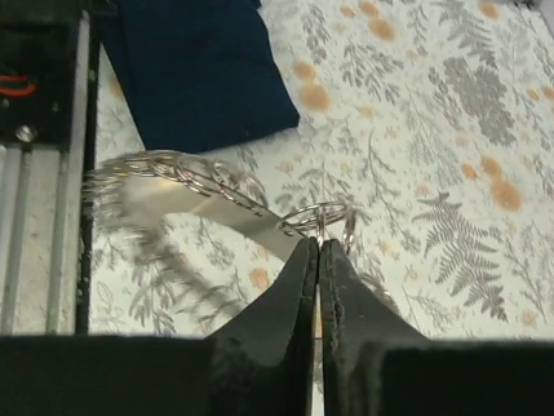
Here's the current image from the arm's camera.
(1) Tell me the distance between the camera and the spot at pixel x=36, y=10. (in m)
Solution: 0.393m
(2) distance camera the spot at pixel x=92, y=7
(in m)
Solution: 0.456m
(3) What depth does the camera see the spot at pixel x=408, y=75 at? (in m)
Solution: 0.651m
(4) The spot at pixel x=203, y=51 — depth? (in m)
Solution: 0.524m
